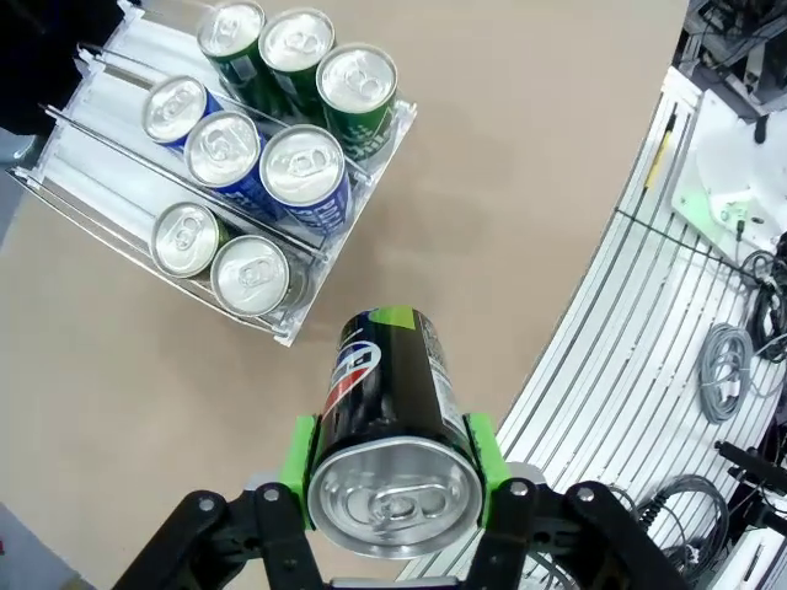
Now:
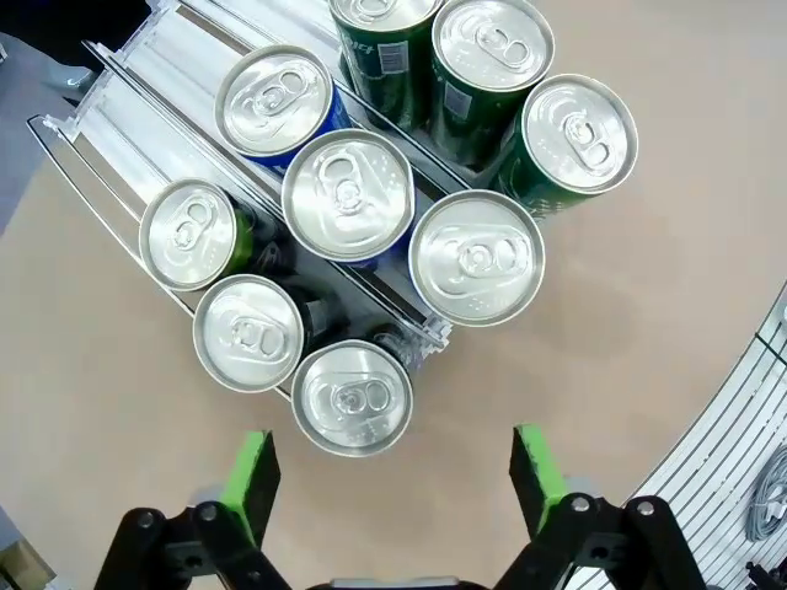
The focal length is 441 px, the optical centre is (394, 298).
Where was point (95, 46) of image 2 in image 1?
[46, 107]
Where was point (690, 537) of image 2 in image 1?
[644, 431]
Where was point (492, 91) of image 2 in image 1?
[299, 70]
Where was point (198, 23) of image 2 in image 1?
[121, 77]
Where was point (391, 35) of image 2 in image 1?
[238, 54]
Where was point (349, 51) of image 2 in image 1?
[220, 72]
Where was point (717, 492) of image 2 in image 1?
[657, 378]
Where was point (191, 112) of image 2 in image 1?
[128, 143]
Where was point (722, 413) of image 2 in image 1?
[635, 303]
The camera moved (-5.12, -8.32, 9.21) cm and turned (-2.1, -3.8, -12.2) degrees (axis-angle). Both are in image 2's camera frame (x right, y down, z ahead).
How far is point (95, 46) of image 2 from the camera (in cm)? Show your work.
In image 1: (46, 107)
Lens distortion: too large to triangulate
Depth ≈ 27.0 cm
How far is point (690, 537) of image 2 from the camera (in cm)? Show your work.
In image 1: (644, 431)
Lens distortion: too large to triangulate
Depth ≈ 44.0 cm
